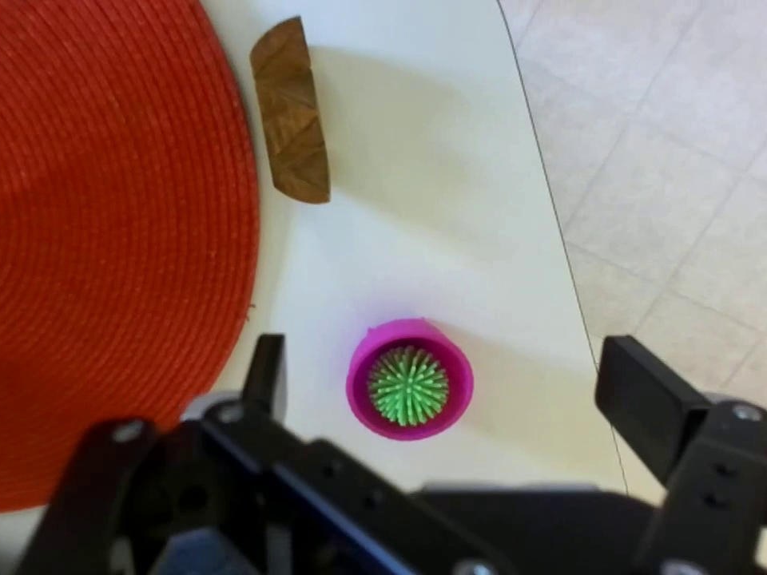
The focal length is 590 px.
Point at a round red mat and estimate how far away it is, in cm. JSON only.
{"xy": [21, 199], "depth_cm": 27.9}
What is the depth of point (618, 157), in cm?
100.4
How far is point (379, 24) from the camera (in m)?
0.256
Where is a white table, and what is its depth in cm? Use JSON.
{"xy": [428, 255], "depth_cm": 29.5}
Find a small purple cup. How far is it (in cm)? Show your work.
Position in the image: (410, 329)
Endpoints: (359, 343), (456, 421)
Apparent size = √((456 - 359)² + (421 - 343)²) = 124 px
Physical size ≈ 6.0 cm
Distance = focal length · physical size / apparent size = 590 · 6.0 / 124 = 28.5 cm
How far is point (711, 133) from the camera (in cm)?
98.7
